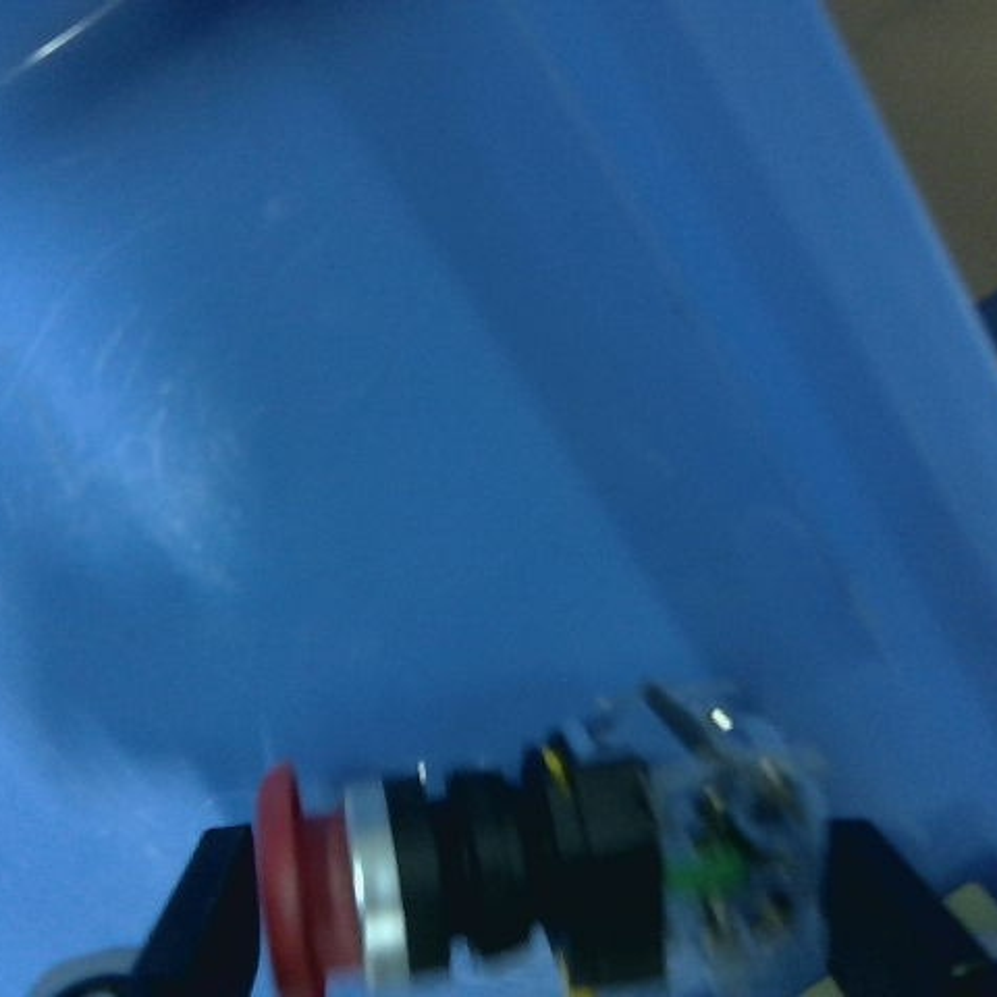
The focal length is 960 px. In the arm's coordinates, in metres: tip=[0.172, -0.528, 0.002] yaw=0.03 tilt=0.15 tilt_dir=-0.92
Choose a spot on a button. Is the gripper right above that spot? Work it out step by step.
Button: at (536, 894)
Spot straight below the gripper: (531, 847)
Gap right in the picture ~ -0.004 m
Gap up in the picture ~ 0.012 m (measured parallel to the ground, though from here the point appears below the landing spot)
Picture right, in the arm's axes = (cos(yaw), sin(yaw)) = (cos(0.03), sin(0.03)) = (1.000, 0.030)
Picture up, in the arm's axes = (-sin(yaw), cos(yaw)) = (-0.030, 1.000)
Move = gap right * picture right + gap up * picture up = -0.004 * (1.000, 0.030) + 0.012 * (-0.030, 1.000) = (-0.004, 0.012) m
Goal = tip + move = (0.172, -0.528) + (-0.004, 0.012) = (0.168, -0.516) m
Length of the move = sqrt((-0.004)**2 + 0.012**2) = 0.013 m
Lined up (within 0.02 m)? 0.013 < 0.02, so yes
